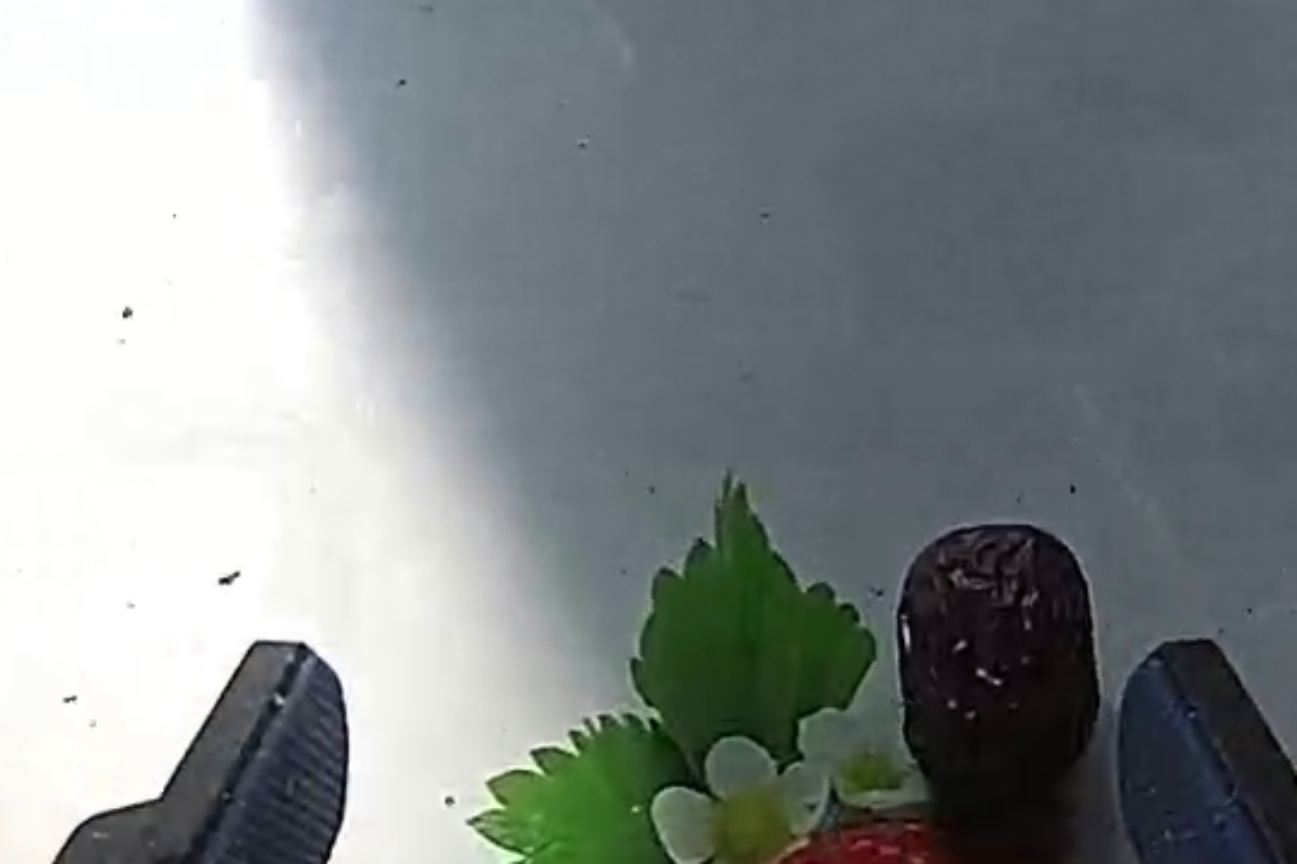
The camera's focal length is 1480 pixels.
Trimming one side off the image so that the dark red date is cut out, which side goes, the right or left?
Right.
Pushing the dark red date from its right side in the image, would it travel toward the edge or the middle of the photo?
The middle.
